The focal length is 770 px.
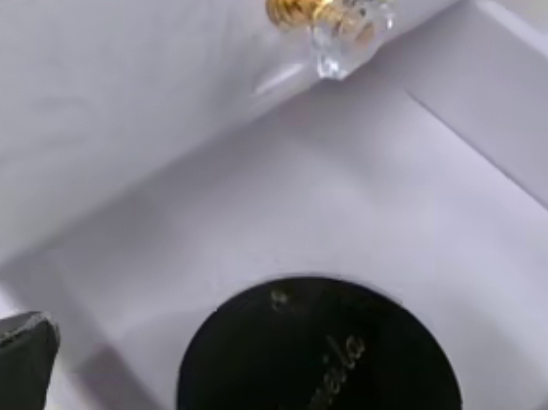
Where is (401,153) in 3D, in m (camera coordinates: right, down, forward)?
(0.039, -0.015, 0.236)

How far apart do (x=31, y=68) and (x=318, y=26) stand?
5.3cm

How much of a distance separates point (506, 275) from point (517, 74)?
0.06 metres

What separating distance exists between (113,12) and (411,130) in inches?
5.34

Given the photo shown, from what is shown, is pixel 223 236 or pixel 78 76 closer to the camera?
pixel 78 76

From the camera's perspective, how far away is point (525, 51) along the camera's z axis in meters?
0.21

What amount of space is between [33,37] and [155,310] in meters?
0.09

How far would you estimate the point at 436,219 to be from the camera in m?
0.23

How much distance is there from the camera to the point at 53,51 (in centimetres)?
12.0

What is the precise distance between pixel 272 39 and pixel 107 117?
38 millimetres

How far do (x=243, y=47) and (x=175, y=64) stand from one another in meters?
0.02

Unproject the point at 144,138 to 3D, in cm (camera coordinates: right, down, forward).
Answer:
(-2.5, -1.3, 14.7)

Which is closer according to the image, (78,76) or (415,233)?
(78,76)

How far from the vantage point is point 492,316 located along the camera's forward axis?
0.21 m

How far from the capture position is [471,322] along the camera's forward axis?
20.7 cm

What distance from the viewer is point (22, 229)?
0.14 m

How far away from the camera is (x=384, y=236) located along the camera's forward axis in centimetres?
22.0

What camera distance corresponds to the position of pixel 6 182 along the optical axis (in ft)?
0.42

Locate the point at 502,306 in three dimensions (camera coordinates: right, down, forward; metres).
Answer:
(0.063, 0.028, 0.210)

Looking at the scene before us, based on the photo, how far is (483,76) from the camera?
22.7cm
